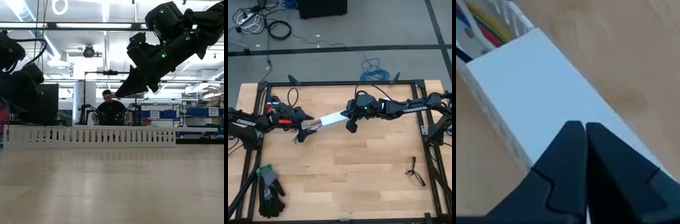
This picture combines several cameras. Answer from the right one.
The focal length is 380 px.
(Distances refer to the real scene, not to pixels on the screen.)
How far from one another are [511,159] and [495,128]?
0.97 inches

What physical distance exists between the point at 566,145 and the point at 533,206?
0.090 feet

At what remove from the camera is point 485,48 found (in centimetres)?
29.2

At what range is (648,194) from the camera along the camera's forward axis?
68 millimetres

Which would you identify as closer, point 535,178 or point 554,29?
point 535,178

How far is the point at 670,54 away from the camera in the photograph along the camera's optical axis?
0.950 ft

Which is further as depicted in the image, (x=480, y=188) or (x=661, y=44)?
(x=661, y=44)

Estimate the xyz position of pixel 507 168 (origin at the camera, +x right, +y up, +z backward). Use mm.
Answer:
(-38, -34, -242)

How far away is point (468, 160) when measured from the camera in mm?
244

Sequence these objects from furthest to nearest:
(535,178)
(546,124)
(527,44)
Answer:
(527,44), (546,124), (535,178)

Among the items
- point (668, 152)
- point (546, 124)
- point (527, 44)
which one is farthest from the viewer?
point (668, 152)

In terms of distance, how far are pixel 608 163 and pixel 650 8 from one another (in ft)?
0.848

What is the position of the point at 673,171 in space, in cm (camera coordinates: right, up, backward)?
(6.4, -3.6, -24.3)

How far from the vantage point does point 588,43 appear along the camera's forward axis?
294mm

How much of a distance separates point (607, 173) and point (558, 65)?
143 millimetres

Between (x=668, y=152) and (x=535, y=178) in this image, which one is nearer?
(x=535, y=178)

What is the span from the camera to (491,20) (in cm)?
30.1

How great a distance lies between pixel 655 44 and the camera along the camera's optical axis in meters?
0.294

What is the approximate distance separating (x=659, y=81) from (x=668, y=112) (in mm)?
25

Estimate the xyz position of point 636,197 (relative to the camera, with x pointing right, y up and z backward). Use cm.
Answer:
(1.1, -1.4, -6.6)

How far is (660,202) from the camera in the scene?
0.065m

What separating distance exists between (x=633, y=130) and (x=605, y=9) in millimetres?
110

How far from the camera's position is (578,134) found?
0.095m
